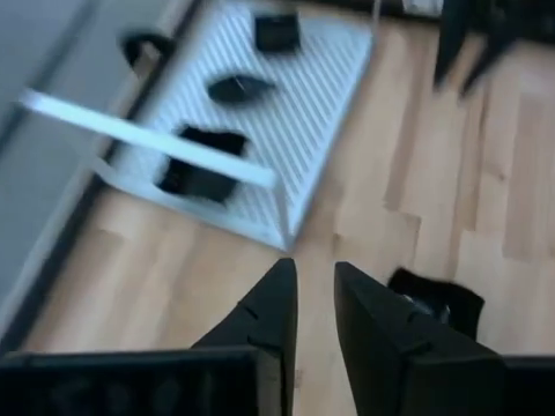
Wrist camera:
- wrist image vertical delta from the gripper's centerline to the white tray near column 317, row 104: 2 cm up.
- the white tray near column 317, row 104 approach depth from the jaw tips: 39 cm.
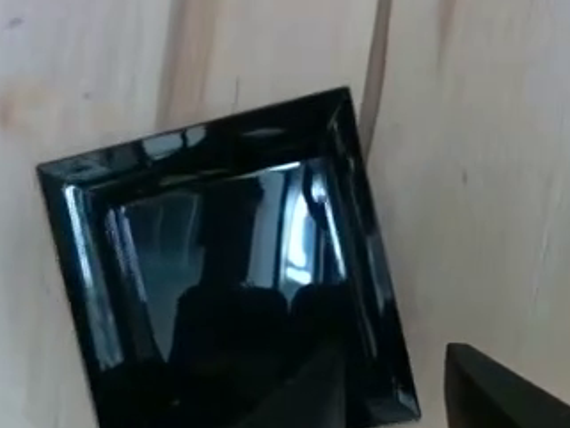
- the glossy black square plate near column 224, row 272 approach depth from the jaw tips: 2 cm.
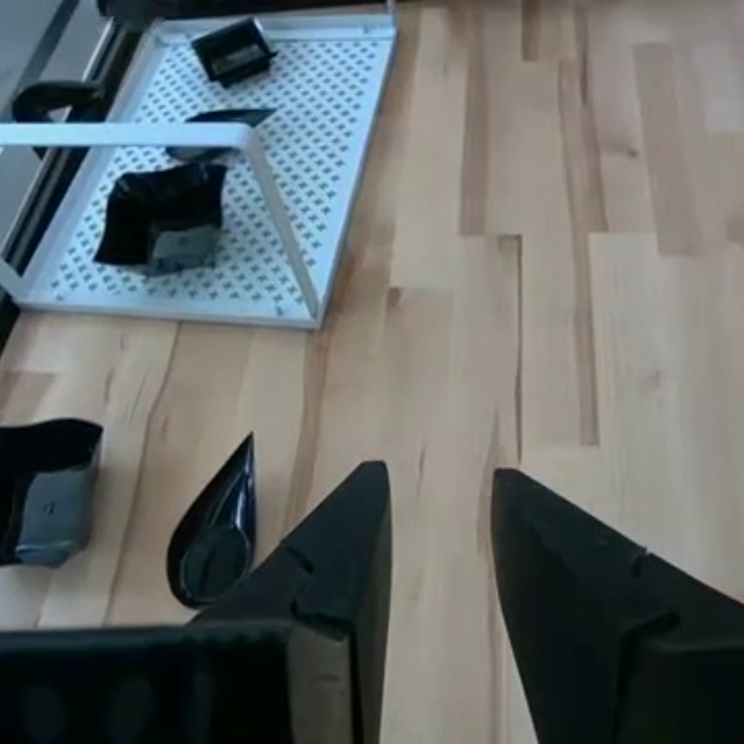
- the square plate near column 19, row 497 approach depth from the jaw tips: 26 cm.
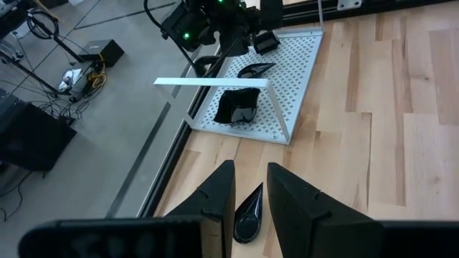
- the dark teardrop-shaped mini plate near column 247, row 210 approach depth from the jaw tips: 21 cm.
